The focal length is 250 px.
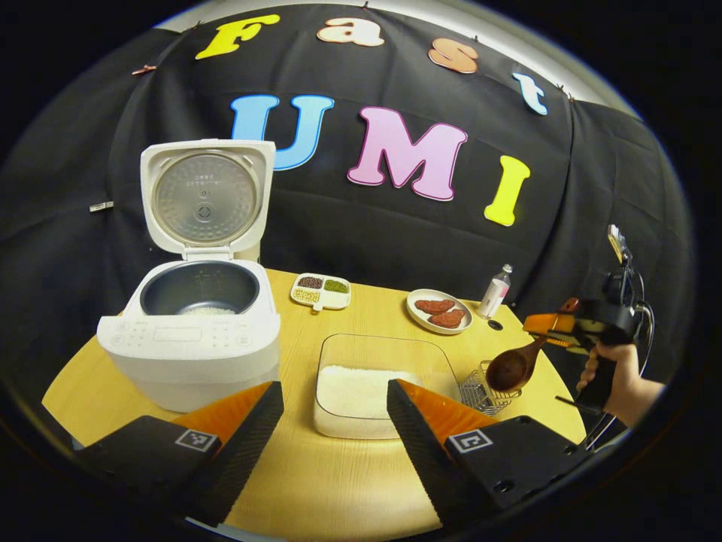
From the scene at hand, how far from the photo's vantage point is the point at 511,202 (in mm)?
687

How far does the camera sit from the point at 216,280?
39.5cm

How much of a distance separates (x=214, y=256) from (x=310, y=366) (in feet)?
0.975

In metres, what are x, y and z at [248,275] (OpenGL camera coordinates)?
(-0.188, -0.009, -0.372)

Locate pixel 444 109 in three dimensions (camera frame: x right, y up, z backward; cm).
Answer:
(27.1, 54.9, -53.9)

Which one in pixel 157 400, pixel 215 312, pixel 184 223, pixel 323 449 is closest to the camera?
pixel 157 400

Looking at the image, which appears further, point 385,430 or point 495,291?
point 495,291

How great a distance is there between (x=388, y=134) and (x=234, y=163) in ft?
1.558

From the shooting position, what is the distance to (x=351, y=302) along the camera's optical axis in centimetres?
62.8

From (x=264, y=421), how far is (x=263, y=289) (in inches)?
11.17

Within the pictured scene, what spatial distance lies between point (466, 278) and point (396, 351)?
0.562m

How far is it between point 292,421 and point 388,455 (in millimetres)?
161

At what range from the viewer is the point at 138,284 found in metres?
0.627

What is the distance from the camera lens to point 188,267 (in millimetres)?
356

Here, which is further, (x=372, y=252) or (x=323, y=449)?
(x=372, y=252)

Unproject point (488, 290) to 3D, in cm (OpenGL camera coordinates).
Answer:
(38.7, -6.4, -65.3)

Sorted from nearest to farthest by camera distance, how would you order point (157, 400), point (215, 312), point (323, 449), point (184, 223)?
point (157, 400)
point (323, 449)
point (184, 223)
point (215, 312)

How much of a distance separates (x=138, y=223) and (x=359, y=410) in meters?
0.921

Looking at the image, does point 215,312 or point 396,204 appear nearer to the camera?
point 215,312

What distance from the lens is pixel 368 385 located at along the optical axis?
0.354 meters

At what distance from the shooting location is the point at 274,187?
0.642m

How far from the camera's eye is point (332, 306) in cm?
57.6

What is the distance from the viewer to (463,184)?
0.671m
